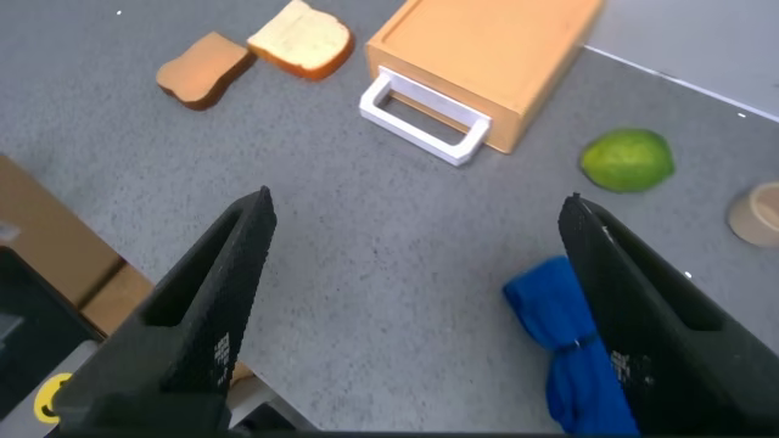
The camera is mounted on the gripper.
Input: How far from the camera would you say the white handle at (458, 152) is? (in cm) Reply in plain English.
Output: Looking through the camera, the white handle at (458, 152) is about 42 cm away.
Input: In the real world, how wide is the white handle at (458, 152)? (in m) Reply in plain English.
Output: For the white handle at (458, 152), the width is 0.06 m.
